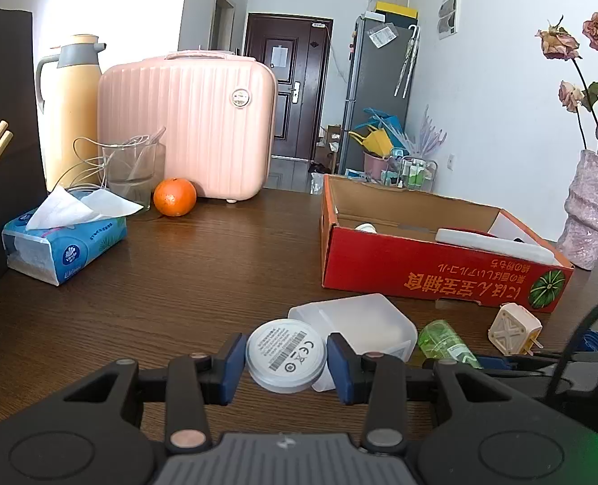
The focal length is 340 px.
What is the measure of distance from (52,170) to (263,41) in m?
4.55

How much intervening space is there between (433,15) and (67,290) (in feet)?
9.65

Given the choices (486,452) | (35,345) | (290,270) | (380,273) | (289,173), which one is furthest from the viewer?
(289,173)

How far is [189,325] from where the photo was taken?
0.891 ft

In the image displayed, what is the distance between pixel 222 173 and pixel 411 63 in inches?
113.20

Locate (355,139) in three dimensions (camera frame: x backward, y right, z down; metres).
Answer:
(-2.873, 0.502, -0.921)

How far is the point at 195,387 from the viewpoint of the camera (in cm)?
7.8

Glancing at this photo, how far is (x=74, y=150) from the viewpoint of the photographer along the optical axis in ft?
1.65

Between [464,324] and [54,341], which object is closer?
[54,341]

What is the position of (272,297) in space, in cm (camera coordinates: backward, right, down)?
(-32.7, -2.6, 5.4)

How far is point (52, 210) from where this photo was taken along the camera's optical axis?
266 mm

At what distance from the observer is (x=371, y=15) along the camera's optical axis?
2513mm

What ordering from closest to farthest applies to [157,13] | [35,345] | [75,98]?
[35,345] → [75,98] → [157,13]

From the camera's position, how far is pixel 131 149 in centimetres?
45.5

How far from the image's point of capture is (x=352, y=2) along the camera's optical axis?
3757 millimetres

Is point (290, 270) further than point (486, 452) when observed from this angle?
Yes

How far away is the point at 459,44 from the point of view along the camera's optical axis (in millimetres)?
1682

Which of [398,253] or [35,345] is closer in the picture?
[35,345]

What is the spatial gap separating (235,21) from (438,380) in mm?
4655

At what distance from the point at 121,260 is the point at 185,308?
122 mm

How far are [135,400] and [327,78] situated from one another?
4889mm

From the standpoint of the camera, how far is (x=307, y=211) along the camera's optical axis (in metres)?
0.57

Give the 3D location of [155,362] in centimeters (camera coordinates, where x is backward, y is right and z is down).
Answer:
(-22.5, -10.8, 9.0)
